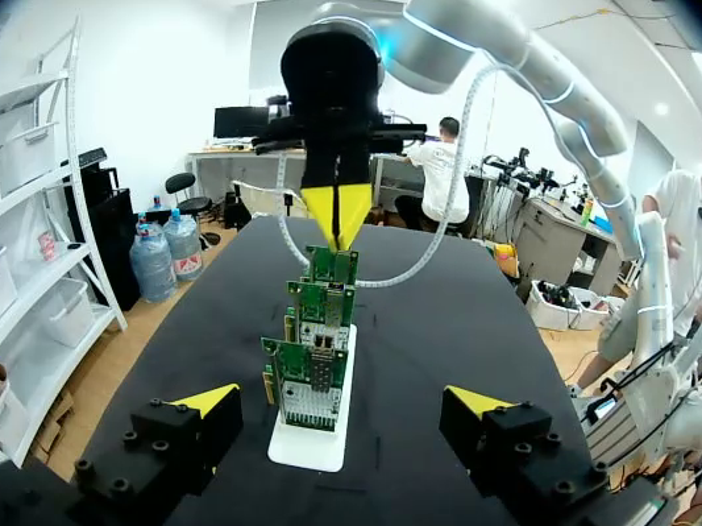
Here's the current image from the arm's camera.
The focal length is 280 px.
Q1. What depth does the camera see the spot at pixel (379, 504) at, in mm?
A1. 196 millimeters

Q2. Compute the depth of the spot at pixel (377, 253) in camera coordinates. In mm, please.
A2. 649 millimeters

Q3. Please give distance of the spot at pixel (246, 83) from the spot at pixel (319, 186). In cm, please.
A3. 344.5 centimeters

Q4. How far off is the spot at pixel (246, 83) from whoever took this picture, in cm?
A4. 262.7 centimeters

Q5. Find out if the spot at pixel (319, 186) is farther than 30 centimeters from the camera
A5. No

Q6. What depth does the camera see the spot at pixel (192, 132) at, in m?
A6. 2.239 meters

